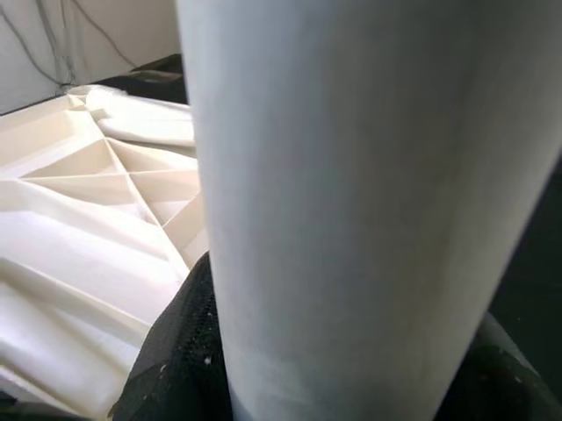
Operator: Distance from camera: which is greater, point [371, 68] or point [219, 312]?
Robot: Point [219, 312]
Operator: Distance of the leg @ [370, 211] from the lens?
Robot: Approximately 5.1 cm
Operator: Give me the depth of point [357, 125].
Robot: Approximately 4.7 cm
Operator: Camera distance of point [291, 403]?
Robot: Approximately 6.0 cm
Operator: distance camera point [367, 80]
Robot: Approximately 4.4 cm
